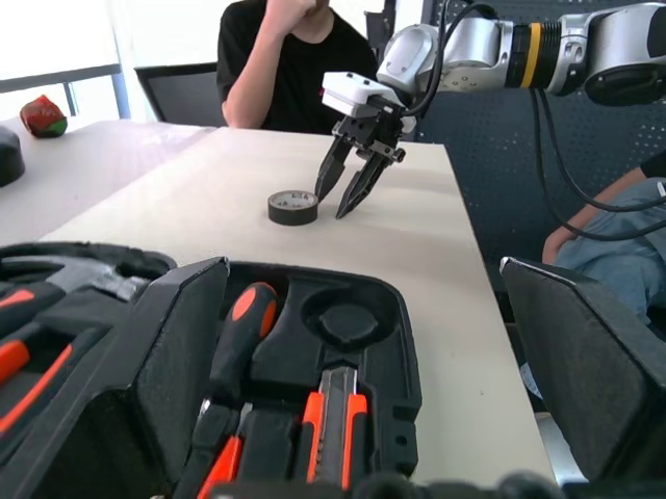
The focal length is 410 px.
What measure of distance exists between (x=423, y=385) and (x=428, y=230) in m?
0.204

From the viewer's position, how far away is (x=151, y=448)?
0.064m

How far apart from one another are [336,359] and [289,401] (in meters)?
0.034

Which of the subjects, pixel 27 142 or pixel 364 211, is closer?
pixel 364 211

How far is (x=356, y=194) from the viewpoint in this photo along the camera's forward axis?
420 mm

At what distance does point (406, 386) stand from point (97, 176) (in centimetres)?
48.0

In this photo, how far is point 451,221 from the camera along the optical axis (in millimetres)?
423

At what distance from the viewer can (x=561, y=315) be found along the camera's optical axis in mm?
78

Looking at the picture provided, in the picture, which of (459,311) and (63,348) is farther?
(459,311)

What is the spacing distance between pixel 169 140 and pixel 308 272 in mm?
503

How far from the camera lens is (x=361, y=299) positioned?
268 millimetres

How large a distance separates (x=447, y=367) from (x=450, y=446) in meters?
0.054

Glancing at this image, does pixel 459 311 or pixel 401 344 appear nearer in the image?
pixel 401 344

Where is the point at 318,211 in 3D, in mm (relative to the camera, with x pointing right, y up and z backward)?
(-14, 45, -436)

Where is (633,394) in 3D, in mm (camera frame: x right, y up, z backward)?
(46, -21, -61)

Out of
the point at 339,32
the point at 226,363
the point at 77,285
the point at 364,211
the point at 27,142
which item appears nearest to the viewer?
the point at 226,363

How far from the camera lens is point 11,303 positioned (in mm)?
233

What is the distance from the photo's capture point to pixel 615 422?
2.54 inches

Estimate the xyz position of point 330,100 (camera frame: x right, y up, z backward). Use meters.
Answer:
(-0.001, 0.145, -0.386)

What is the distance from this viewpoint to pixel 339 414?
7.32 inches

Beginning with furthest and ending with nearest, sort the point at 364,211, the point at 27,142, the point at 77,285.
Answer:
the point at 27,142, the point at 364,211, the point at 77,285

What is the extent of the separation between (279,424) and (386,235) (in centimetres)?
24.4

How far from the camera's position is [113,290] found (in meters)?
0.262
